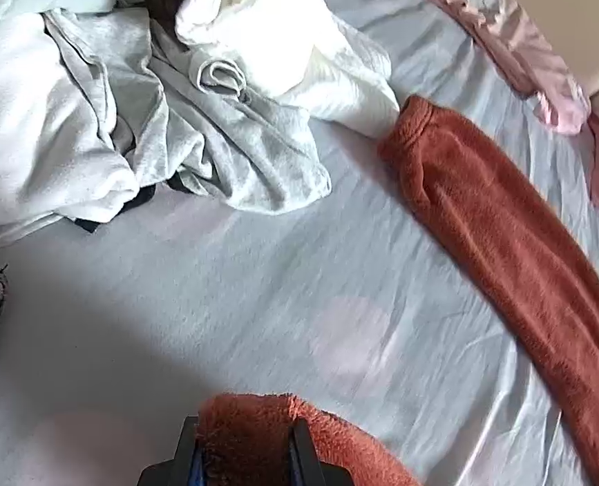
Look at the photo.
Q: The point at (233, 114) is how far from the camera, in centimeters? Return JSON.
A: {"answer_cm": 28.7}
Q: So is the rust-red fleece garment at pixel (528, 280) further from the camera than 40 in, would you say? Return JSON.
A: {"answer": false}
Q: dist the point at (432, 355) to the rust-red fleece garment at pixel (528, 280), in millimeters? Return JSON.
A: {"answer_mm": 165}
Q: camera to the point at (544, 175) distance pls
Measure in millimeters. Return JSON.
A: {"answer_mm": 578}
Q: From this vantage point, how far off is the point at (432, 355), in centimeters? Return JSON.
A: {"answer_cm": 31.1}
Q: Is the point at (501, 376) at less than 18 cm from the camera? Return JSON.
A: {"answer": false}
